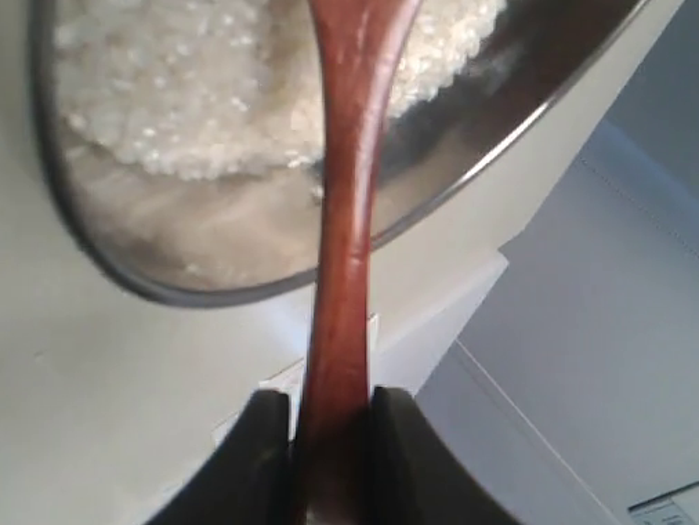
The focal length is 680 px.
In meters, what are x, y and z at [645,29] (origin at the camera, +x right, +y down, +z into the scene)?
(0.178, -0.140, 0.416)

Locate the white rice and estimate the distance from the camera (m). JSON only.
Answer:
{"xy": [185, 78], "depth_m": 0.108}

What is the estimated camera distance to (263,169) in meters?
0.14

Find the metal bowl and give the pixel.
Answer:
(142, 278)

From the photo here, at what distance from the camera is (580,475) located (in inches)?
58.14

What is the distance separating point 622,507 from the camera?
143.4 cm

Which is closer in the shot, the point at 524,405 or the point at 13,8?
the point at 13,8

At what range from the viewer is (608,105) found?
50.3 cm

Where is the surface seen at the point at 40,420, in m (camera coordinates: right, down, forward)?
(-0.117, 0.060, 0.259)

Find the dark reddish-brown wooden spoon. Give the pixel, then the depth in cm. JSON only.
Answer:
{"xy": [344, 201], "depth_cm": 10.2}

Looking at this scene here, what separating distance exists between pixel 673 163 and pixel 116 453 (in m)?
0.73

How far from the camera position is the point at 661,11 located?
40.6 cm

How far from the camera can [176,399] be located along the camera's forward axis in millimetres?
341

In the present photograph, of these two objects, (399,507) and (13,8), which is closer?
(399,507)

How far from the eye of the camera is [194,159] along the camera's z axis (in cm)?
12.4

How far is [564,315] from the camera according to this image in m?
1.19

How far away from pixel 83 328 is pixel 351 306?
0.16m

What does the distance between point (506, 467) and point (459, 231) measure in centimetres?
145.1

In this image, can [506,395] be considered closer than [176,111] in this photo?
No

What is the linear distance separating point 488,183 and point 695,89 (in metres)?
0.44
